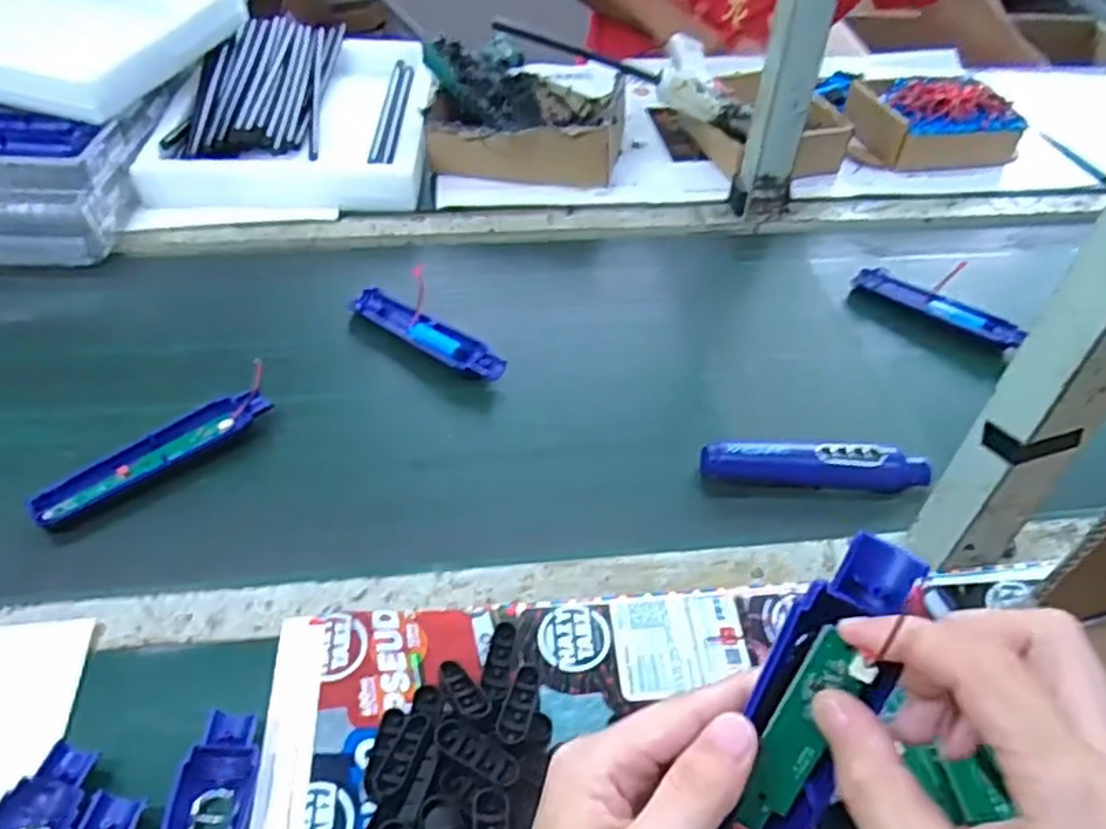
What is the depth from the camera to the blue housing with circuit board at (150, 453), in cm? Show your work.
Edge pixels: (32, 518), (267, 398)
Physical size across the view ~ 19.5 cm
Size in pixels = sqrt((267 - 32)**2 + (518 - 398)**2) = 264 px
Focal length ~ 780 px
Depth = focal length * physical size / size in pixels = 780 * 19.5 / 264 = 57.6 cm
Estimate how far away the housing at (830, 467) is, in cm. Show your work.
Edge pixels: (699, 457), (931, 472)
Physical size across the view ~ 17.5 cm
Size in pixels = sqrt((931 - 699)**2 + (472 - 457)**2) = 232 px
Depth = focal length * physical size / size in pixels = 780 * 17.5 / 232 = 58.8 cm
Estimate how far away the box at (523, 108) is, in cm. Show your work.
Edge pixels: (428, 105), (624, 127)
Physical size across the view ~ 23.3 cm
Size in pixels = sqrt((624 - 428)**2 + (127 - 105)**2) = 197 px
Depth = focal length * physical size / size in pixels = 780 * 23.3 / 197 = 92.3 cm
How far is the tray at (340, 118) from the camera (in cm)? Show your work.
Edge pixels: (129, 168), (425, 158)
Physical size across the view ~ 35.1 cm
Size in pixels = sqrt((425 - 129)**2 + (168 - 158)**2) = 296 px
Depth = focal length * physical size / size in pixels = 780 * 35.1 / 296 = 92.5 cm
